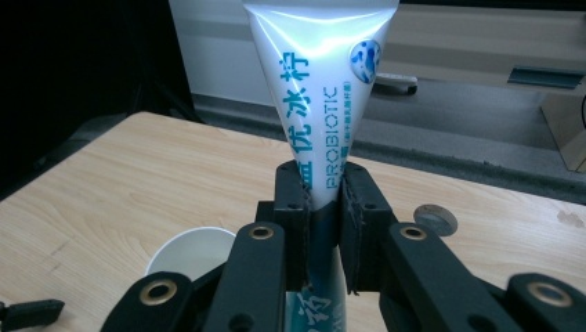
- Would the white-and-blue toothpaste tube located at (318, 104) be more than 10 cm from the camera in this shot? Answer yes or no.
- no
- Assess if point (94, 169) is at a larger distance from the camera than point (556, 183). Answer yes or no.
- no
- I'd like to know the distance between point (94, 169) and the white-and-blue toothpaste tube located at (318, 104).
- approx. 49.0 cm
- What's the camera's distance to point (549, 173)?
- approx. 126.8 cm
- Tell which is farther away: point (393, 251) or point (372, 109).
- point (372, 109)
- What's the as-the-crow-flies distance from point (393, 251) to point (174, 61)?
- approx. 154.2 cm
- How much is the distance from point (372, 109) to point (549, 173)?
- approx. 84.5 cm
